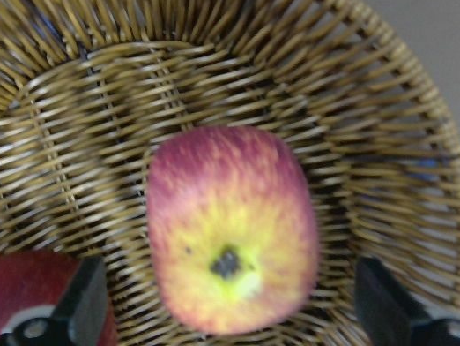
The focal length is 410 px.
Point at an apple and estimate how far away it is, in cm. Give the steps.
Pixel: (233, 231)
Edge pixels: (150, 241), (314, 216)
Size in the image = sqrt((314 - 150)**2 + (241 - 216)**2) = 166 px
Actual size ~ 5.4 cm
Depth = focal length * actual size / size in the image = 410 * 5.4 / 166 = 13.3 cm
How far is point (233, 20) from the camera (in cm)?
16.0
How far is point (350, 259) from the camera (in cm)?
19.3
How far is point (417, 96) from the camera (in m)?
0.146
